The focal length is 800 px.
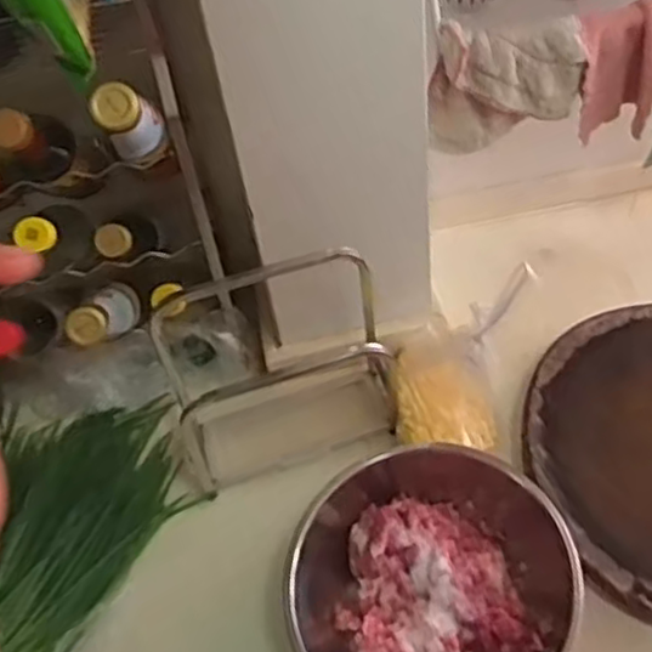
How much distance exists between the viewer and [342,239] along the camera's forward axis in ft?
2.640

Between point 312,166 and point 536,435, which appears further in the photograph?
point 536,435

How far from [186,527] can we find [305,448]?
0.488 ft

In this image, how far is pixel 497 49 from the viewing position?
73.1 centimetres

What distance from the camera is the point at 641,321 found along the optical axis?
36.69 inches

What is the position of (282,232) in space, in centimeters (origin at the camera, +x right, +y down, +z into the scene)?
(-4.2, -9.4, 79.2)

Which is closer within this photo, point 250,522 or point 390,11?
point 390,11

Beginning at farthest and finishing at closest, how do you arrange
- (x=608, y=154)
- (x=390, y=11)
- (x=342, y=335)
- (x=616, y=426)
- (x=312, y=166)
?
(x=608, y=154)
(x=342, y=335)
(x=616, y=426)
(x=312, y=166)
(x=390, y=11)

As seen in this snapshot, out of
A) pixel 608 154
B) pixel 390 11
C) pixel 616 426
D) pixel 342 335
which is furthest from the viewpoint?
pixel 608 154

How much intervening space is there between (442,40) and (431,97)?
0.076 meters

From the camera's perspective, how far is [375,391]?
0.952 meters

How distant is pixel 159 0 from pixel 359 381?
0.475 meters

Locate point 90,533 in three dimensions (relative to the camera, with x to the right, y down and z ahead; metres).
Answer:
(-0.233, 0.203, 0.872)

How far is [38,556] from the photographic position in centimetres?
84.4

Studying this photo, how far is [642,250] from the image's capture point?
1.032 meters

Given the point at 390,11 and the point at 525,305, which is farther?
the point at 525,305

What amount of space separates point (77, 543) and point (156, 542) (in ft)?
0.253

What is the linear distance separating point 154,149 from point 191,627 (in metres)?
0.478

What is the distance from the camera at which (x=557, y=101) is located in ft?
2.576

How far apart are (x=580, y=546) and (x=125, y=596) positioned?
0.447 m

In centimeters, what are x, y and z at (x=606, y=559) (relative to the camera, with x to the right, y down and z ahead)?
(26.6, 21.6, 77.5)

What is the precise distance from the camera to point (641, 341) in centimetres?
91.6

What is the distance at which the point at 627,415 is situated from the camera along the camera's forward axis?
866 mm
